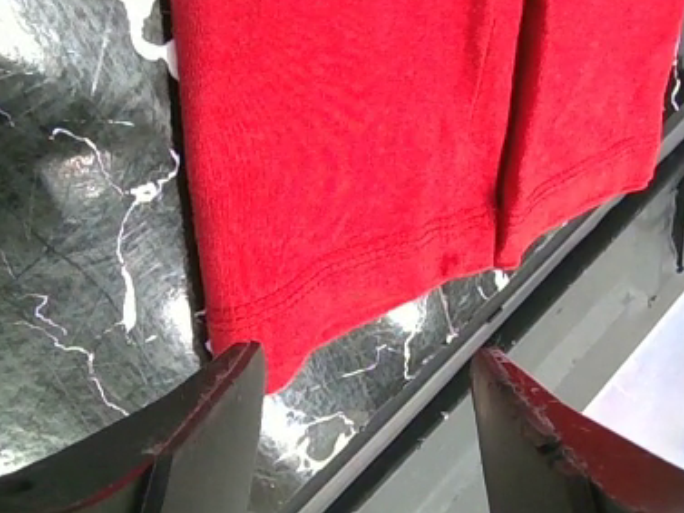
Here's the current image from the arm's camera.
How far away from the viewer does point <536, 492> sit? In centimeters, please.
9.1 cm.
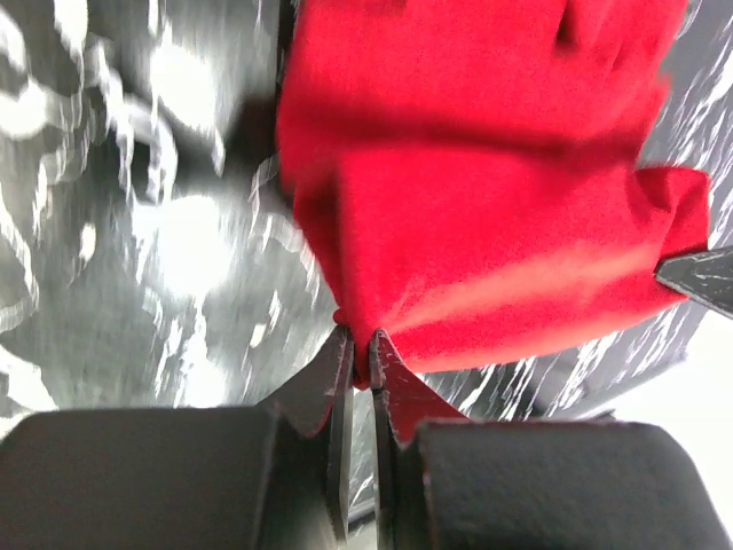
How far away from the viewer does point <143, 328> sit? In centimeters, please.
19.7 cm.
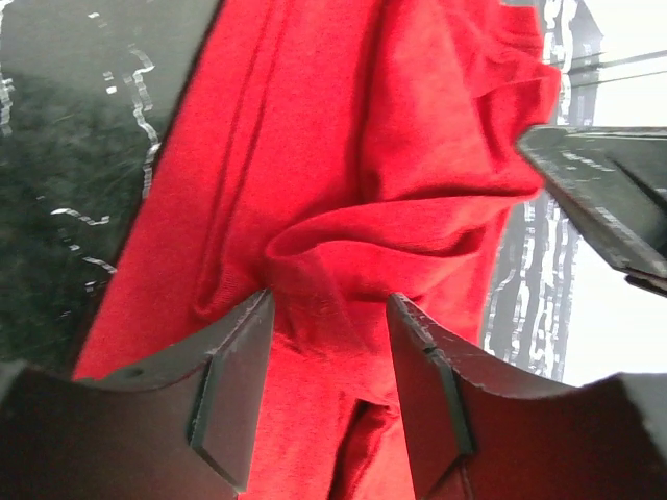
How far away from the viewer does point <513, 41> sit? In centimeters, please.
25.8 cm.
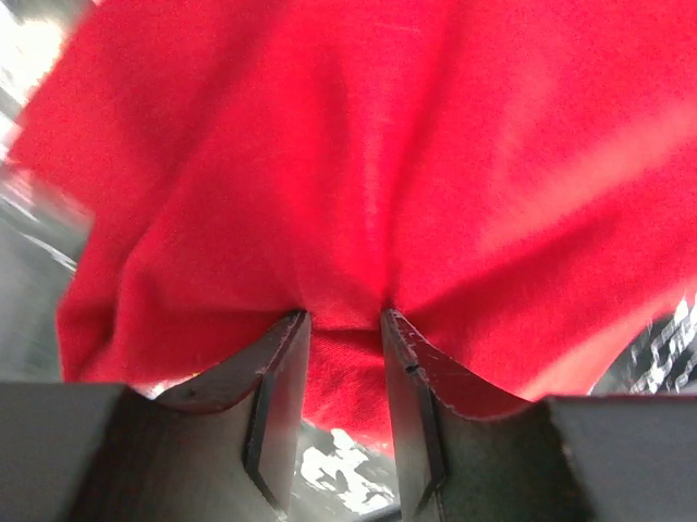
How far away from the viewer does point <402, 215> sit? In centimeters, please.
12.2 cm.
